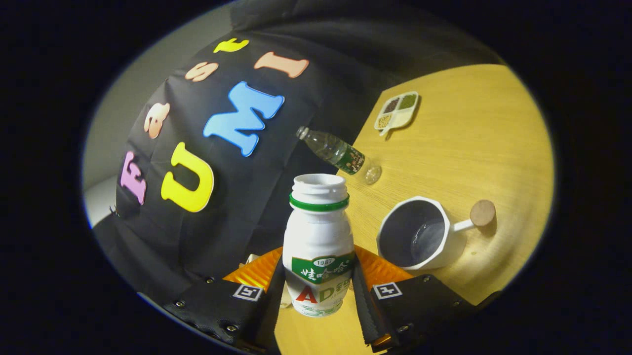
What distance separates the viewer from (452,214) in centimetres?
17.3

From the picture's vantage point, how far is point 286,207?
69.5 cm

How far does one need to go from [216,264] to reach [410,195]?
0.947 m

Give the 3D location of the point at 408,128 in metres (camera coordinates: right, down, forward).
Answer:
(0.228, -0.164, 0.354)

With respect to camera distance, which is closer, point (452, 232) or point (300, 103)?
point (452, 232)

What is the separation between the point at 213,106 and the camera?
1.854 feet

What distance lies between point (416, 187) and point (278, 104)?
67.1 centimetres

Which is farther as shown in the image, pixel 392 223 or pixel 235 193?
pixel 235 193

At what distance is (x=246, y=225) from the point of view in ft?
2.177

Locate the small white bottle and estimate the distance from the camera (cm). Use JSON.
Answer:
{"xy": [318, 246], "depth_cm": 9.6}

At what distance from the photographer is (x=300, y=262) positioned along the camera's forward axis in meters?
0.097

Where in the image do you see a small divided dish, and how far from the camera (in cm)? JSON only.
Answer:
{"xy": [397, 111], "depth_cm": 40.6}

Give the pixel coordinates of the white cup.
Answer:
(419, 234)

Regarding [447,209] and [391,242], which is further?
[447,209]

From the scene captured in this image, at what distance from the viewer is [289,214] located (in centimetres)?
70.1

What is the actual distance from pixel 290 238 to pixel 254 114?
0.706 meters

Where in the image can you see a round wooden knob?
[482, 213]

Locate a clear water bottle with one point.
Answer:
(340, 154)

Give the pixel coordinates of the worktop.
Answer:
(474, 143)

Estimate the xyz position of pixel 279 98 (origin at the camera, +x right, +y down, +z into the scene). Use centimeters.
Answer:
(-18.8, -44.8, 62.8)

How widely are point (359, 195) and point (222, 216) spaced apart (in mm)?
610

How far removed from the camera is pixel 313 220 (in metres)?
0.098

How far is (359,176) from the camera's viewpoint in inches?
14.40
